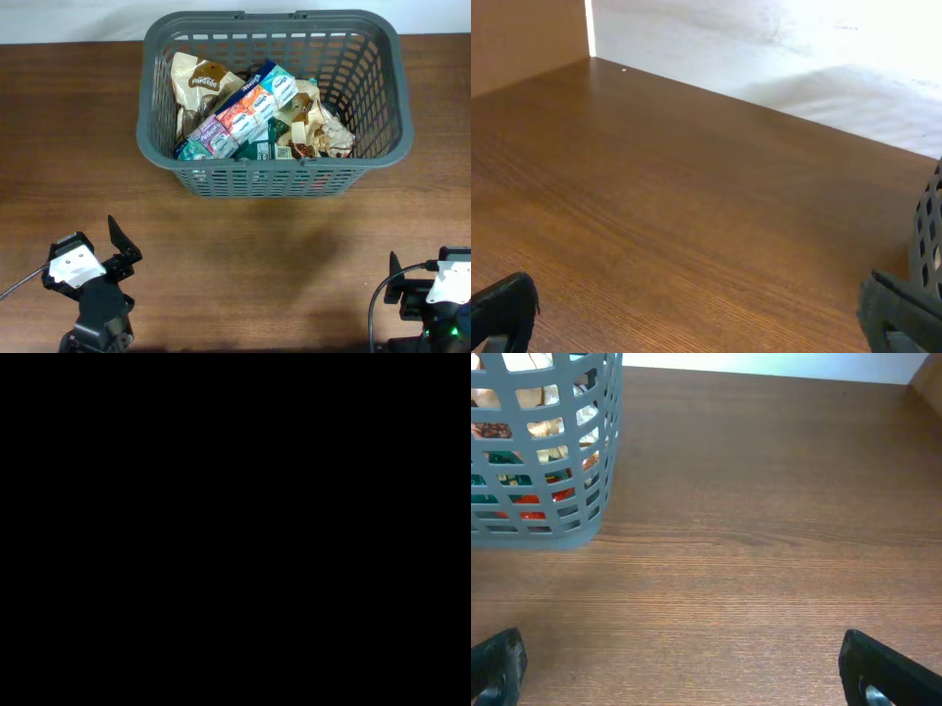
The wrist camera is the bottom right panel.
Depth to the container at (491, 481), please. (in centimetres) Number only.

23.3

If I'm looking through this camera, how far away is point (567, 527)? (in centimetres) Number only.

31.9

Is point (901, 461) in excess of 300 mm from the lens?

Yes

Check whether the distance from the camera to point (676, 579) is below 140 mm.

No

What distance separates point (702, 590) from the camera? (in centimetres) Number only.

32.7

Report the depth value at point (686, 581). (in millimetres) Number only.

331

